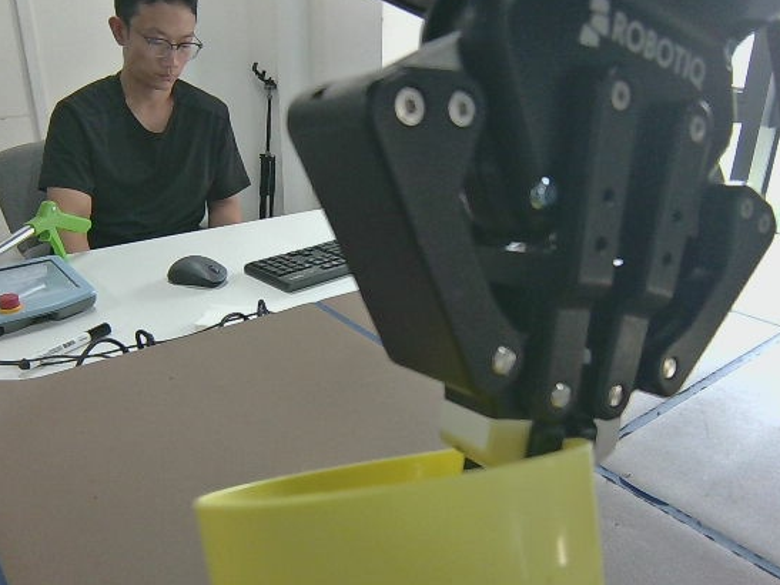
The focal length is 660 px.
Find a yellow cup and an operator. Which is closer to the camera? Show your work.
Yellow cup: pixel (411, 555), depth ~ 11.5 cm
Operator: pixel (140, 127), depth ~ 160.8 cm
Comparison: 11.5 < 160.8
Answer: yellow cup
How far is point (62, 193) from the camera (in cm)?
151.0
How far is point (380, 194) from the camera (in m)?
0.114
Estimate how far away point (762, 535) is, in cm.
45.4
